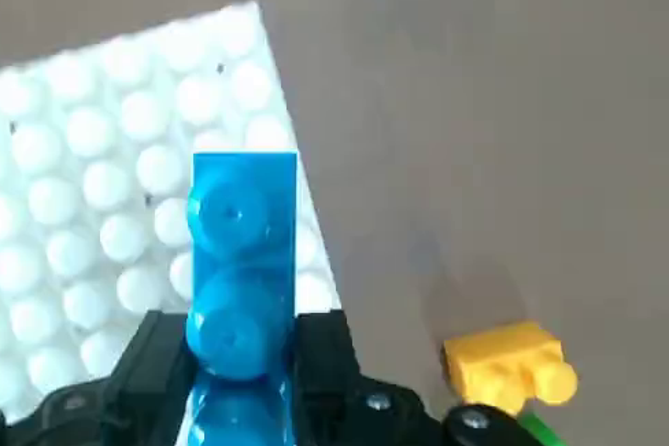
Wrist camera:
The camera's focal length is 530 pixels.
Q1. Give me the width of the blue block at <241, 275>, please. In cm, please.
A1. That'd be about 2.5 cm.

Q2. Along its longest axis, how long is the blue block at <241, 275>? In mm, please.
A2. 55 mm, roughly.

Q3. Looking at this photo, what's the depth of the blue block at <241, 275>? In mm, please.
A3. Its depth is about 132 mm.

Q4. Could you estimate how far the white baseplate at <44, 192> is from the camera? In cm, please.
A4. Approximately 29.7 cm.

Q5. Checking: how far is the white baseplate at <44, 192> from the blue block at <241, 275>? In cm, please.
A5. I'd say 20.6 cm.

